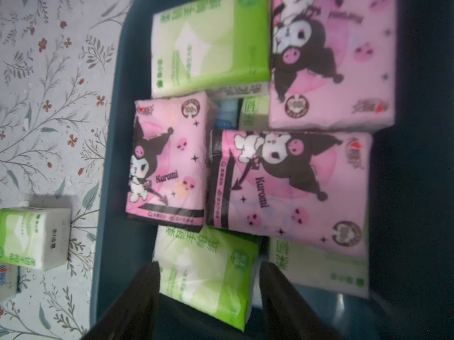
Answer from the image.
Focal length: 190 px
<question>Give me the side offset to the green pack at (204, 283), measured from the fingertips. Use mm.</question>
<answer>Left by 3 millimeters</answer>
<question>Is it an upward or downward move in the gripper's image to point at the green pack at (204, 283)?</question>
<answer>Down</answer>
<question>How much farther forward along the approach axis is the green pack at (204, 283) than the fingertips, in mm?</question>
<answer>17 millimeters</answer>
